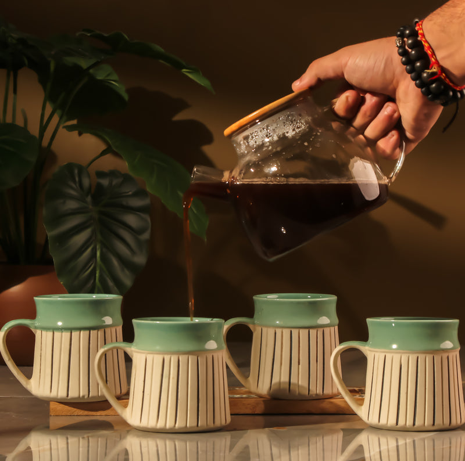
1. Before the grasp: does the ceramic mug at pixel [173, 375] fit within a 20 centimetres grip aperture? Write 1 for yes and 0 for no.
1
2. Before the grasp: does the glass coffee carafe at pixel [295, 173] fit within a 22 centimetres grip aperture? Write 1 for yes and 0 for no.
1
